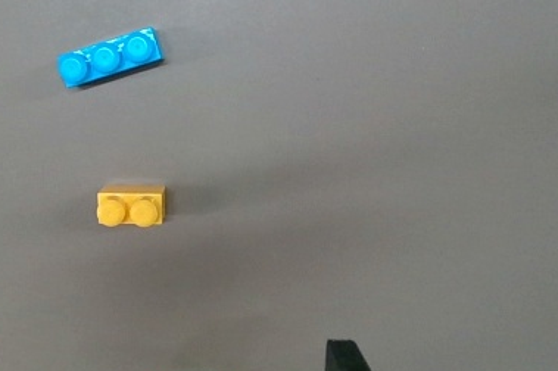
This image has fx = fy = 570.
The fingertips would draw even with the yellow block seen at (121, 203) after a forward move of 38.0 centimeters.
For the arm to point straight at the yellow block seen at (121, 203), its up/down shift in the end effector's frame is 3.6 centimeters down.
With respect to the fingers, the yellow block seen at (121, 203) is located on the left.
